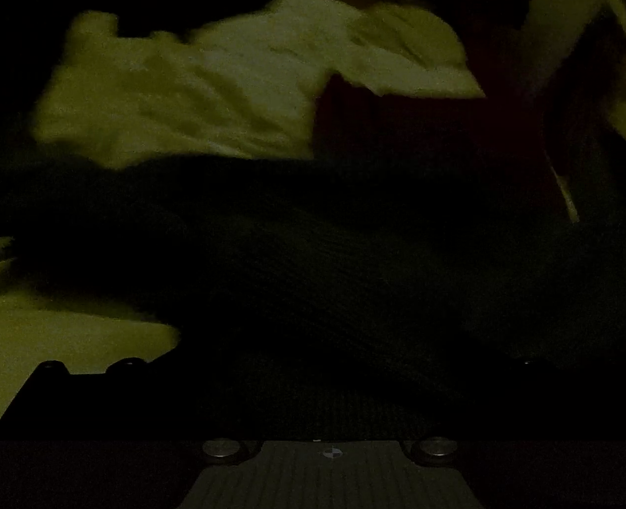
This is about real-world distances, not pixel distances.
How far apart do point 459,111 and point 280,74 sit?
0.698ft

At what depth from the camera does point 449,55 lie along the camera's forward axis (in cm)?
69.2

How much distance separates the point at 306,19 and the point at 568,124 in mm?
1605

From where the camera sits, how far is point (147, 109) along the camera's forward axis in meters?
0.33

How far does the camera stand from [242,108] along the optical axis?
0.36 metres

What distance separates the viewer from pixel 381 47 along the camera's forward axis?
0.65 meters

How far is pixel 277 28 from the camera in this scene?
57.8cm

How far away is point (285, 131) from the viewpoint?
0.34 meters

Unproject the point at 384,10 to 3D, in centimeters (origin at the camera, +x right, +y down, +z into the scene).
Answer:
(17.3, -60.4, 76.5)

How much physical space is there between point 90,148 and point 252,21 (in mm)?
463

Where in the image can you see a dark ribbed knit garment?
(315, 270)

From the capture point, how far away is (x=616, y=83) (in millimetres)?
1143

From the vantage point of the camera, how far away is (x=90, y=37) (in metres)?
0.31

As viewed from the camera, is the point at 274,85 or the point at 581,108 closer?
the point at 274,85

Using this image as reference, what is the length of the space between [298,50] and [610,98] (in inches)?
62.30

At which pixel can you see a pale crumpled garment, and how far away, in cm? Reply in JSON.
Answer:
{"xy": [196, 87], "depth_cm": 35.5}

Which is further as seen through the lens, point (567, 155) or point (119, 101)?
point (567, 155)

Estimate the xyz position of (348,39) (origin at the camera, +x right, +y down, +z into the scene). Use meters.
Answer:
(0.070, -0.439, 0.669)

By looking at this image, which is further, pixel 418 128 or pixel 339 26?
pixel 339 26
